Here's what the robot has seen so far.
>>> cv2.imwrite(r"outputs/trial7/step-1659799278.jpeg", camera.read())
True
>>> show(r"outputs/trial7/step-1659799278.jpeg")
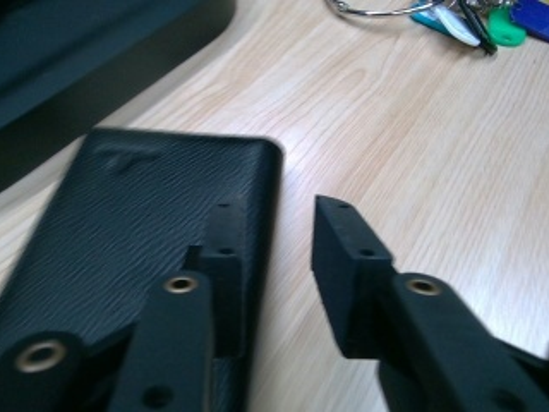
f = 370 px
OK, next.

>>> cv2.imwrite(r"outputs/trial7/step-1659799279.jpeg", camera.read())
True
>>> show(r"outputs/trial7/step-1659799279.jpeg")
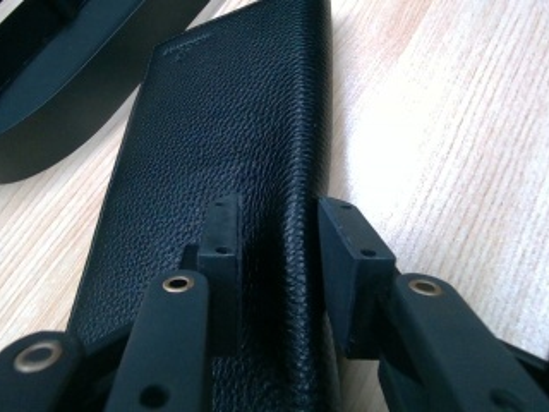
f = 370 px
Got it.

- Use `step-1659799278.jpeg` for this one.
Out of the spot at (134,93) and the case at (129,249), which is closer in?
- the case at (129,249)
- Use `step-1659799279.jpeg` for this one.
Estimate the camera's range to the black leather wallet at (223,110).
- 146 millimeters
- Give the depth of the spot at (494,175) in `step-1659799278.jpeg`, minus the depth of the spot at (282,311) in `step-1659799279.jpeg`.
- 98 millimeters
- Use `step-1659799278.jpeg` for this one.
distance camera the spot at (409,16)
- 267 millimeters
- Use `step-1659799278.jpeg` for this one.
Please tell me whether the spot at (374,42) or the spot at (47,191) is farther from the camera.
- the spot at (374,42)
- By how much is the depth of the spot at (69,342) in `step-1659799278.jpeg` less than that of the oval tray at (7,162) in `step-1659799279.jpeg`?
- 135 millimeters
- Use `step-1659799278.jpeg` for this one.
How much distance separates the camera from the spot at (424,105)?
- 213 millimeters
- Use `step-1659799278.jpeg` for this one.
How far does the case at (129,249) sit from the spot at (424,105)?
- 173 millimeters
